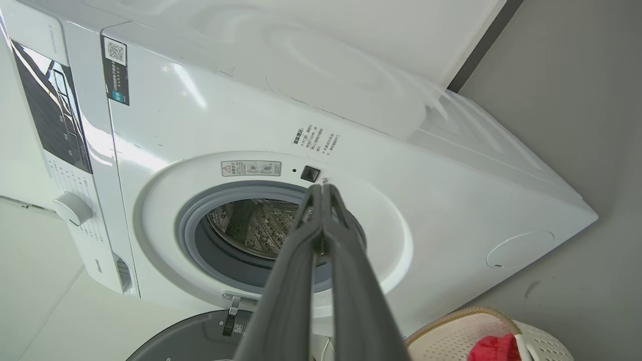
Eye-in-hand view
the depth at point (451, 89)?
The depth is 83.6 centimetres.
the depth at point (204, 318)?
The depth is 53.1 centimetres.
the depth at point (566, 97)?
The depth is 49.5 centimetres.
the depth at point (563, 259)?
The depth is 42.0 centimetres.
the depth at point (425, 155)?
The depth is 29.6 centimetres.
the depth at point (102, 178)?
The depth is 33.6 centimetres.
